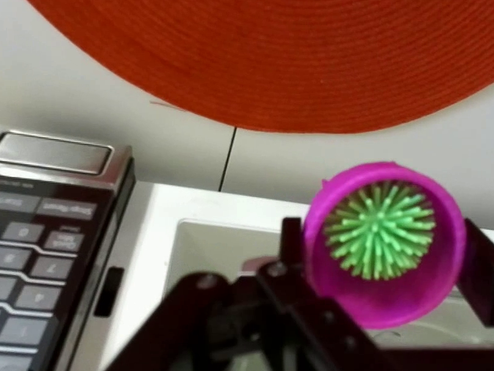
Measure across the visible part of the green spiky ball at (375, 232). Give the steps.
True size ≈ 3.8 cm
Endpoints: (328, 246), (432, 217)
Apparent size = sqrt((432 - 328)^2 + (246 - 217)^2) = 108 px
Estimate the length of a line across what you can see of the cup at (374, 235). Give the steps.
True size ≈ 5.7 cm
Endpoints: (318, 193), (449, 292)
Apparent size = sqrt((449 - 318)^2 + (292 - 193)^2) = 164 px
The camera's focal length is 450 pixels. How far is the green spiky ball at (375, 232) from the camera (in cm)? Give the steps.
Depth = focal length * true size / apparent size = 450 * 3.8 / 108 = 15.8 cm
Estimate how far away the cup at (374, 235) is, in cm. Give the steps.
Depth = focal length * true size / apparent size = 450 * 5.7 / 164 = 15.6 cm
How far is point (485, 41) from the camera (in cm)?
27.7
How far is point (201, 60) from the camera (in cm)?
28.3
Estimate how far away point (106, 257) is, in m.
0.262
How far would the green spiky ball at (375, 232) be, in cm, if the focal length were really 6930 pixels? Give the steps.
Depth = focal length * true size / apparent size = 6930 * 3.8 / 108 = 243.8 cm
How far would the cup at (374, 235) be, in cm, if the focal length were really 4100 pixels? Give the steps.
Depth = focal length * true size / apparent size = 4100 * 5.7 / 164 = 142.5 cm
